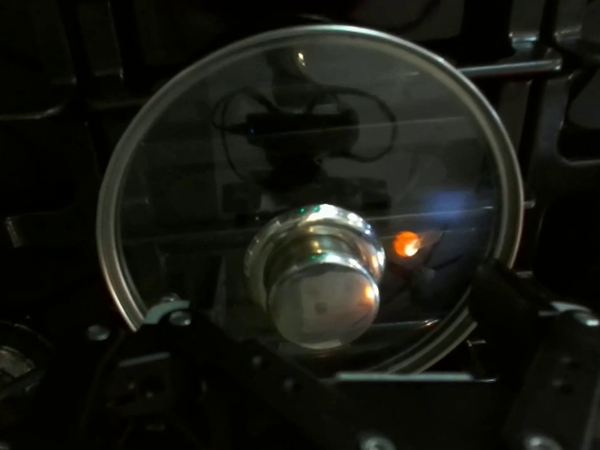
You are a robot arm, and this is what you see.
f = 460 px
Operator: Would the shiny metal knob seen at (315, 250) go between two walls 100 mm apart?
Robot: Yes
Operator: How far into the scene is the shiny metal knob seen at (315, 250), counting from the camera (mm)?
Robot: 174
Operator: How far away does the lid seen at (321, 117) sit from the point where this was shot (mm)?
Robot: 204
